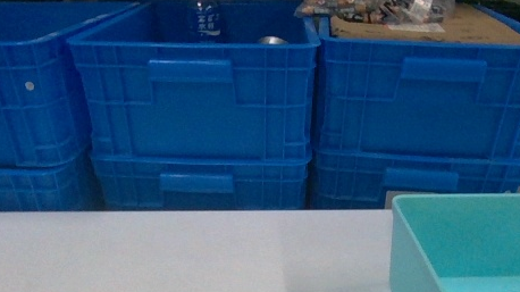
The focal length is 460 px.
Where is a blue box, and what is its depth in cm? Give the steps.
Position in the image: (167, 98)
Edges: (83, 78), (313, 80)
Apparent size = sqrt((313 - 83)^2 + (80 - 78)^2) = 230 px
Real size: about 29.4 cm
Depth = focal length * real size / apparent size = 460 * 29.4 / 230 = 58.8 cm
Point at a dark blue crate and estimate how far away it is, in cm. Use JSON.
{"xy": [392, 96], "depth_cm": 61.9}
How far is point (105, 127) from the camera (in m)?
0.619
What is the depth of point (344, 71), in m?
0.610
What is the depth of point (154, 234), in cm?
57.0
